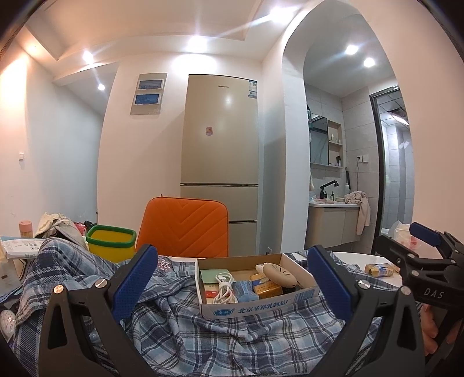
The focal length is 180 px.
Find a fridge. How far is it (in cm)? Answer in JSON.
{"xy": [219, 139], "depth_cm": 113.6}
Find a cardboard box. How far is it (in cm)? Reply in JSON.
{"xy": [240, 267], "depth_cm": 44.0}
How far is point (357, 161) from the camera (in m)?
1.776
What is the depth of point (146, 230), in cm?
62.8
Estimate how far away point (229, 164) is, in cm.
115.8
